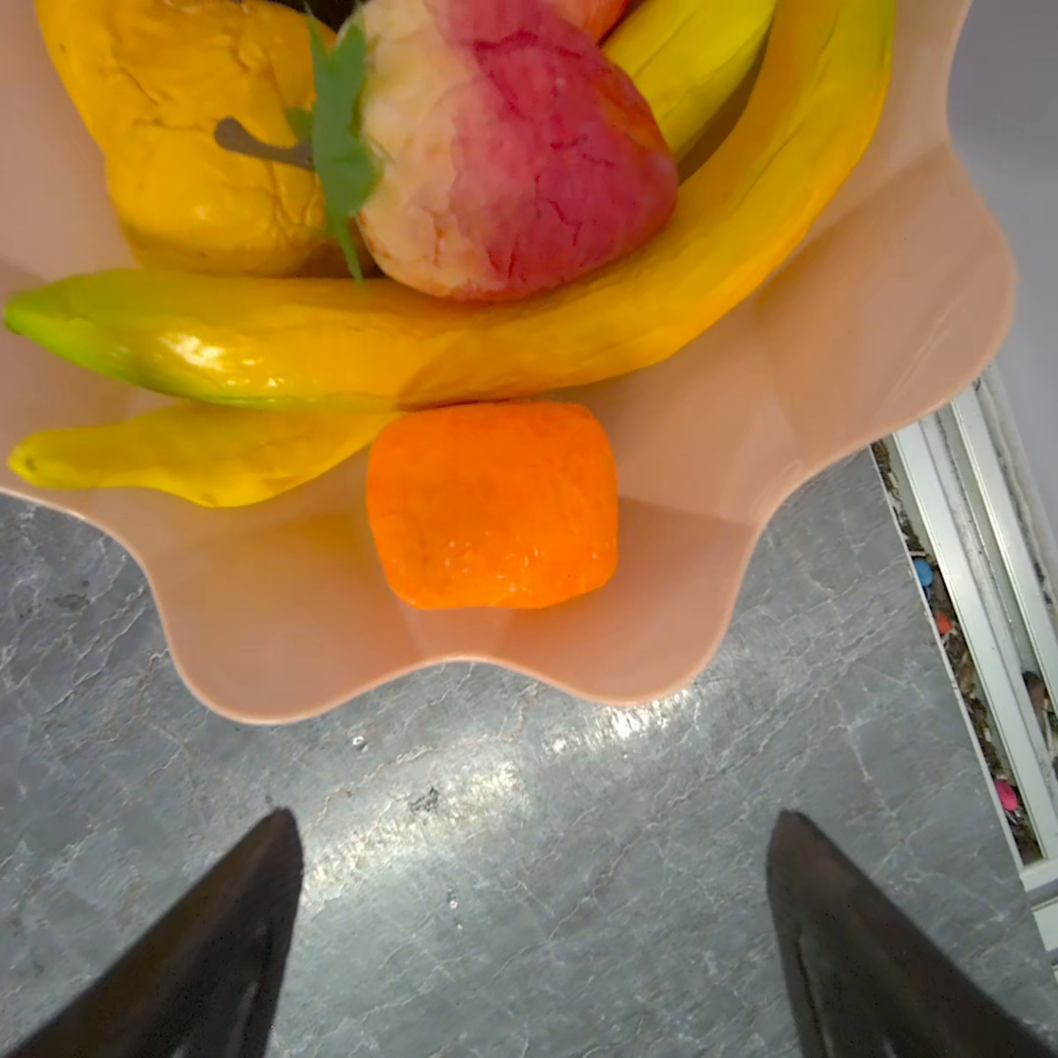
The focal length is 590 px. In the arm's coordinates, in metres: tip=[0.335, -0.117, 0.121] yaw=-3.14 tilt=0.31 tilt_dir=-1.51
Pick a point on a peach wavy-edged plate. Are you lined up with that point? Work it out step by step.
Peach wavy-edged plate: pixel (871, 328)
Spot straight below the gripper: (530, 613)
Gap right in the picture ≈ 0.078 m
Gap up in the picture ≈ 0.082 m
Picture right, in the arm's axes = (cos(yaw), sin(yaw)) = (cos(-3.14), sin(-3.14)) = (-1.000, -0.002)
Picture up, in the arm's axes = (-sin(yaw), cos(yaw)) = (0.002, -1.000)
Move = gap right × picture right + gap up × picture up = 0.078 × (-1.000, -0.002) + 0.082 × (0.002, -1.000) = (-0.078, -0.082) m
New position = tip + move = (0.335, -0.117) + (-0.078, -0.082) = (0.257, -0.199) m
Length of the move = √((-0.078)² + (-0.082)²) = 0.113 m
Lined up (within 0.02 m)? 0.113 ≥ 0.02, so no
